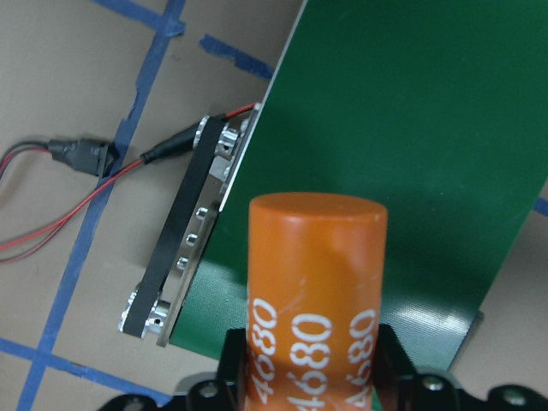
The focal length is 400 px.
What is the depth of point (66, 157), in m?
0.25
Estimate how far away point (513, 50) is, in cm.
19.3
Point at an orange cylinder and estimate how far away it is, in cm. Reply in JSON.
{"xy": [317, 244], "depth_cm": 11.7}
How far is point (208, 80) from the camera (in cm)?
25.6
